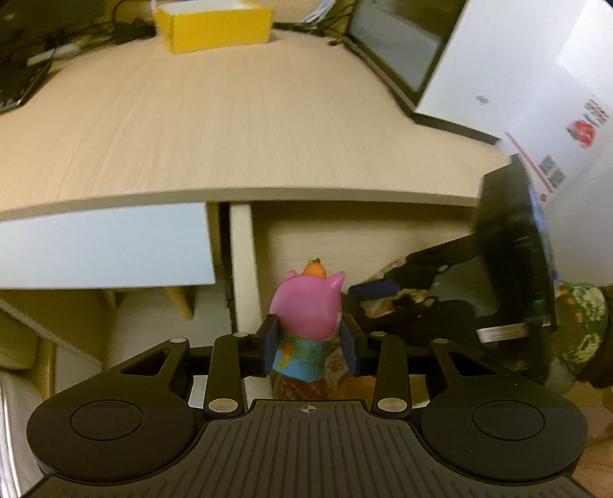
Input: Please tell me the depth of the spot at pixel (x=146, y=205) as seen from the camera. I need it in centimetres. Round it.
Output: The depth is 21 cm.
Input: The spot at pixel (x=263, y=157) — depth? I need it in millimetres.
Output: It's roughly 250 mm from the lens.
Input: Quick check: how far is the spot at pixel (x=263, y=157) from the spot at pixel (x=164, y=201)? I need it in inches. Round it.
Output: Around 4 in, point to point.
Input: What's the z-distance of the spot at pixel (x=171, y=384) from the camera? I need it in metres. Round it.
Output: It's roughly 0.07 m from the lens.
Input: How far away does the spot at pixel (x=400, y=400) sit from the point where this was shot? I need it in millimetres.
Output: Depth: 62 mm.
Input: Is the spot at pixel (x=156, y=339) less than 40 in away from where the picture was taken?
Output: Yes
